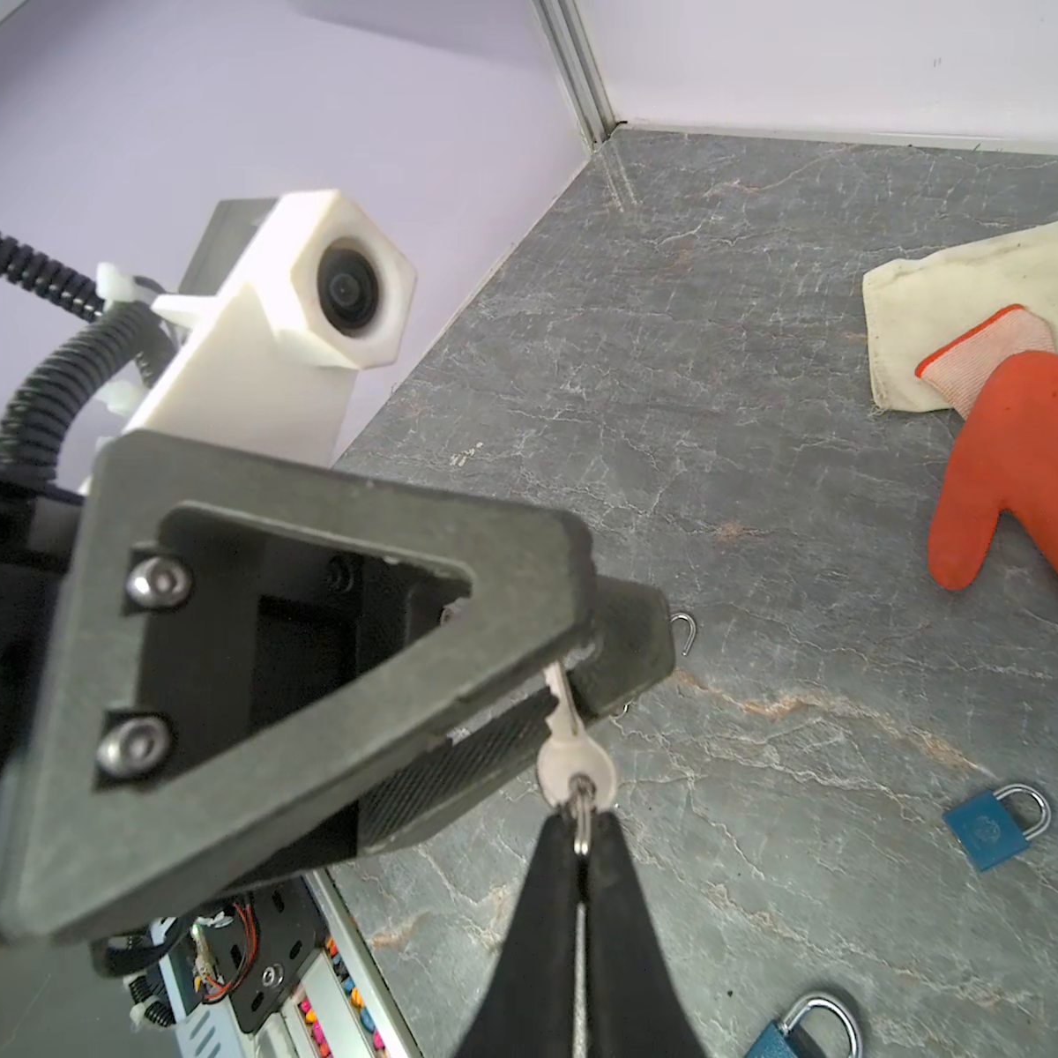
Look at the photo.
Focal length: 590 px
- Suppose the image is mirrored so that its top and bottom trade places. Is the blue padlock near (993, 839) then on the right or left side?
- right
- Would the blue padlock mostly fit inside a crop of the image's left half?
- no
